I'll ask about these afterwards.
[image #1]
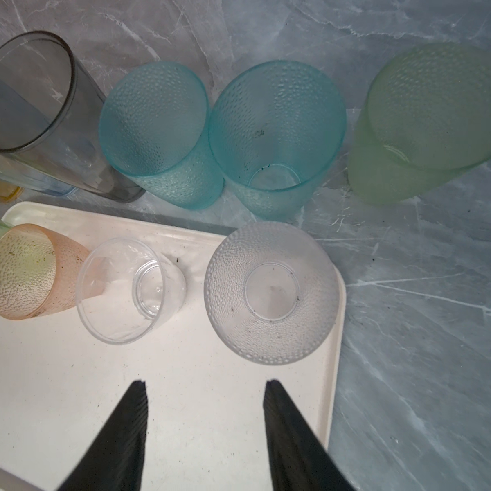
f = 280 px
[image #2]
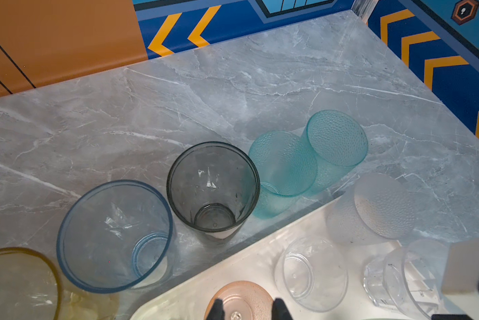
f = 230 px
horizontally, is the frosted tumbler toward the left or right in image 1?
Left.
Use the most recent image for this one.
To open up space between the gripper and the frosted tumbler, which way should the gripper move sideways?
Left.
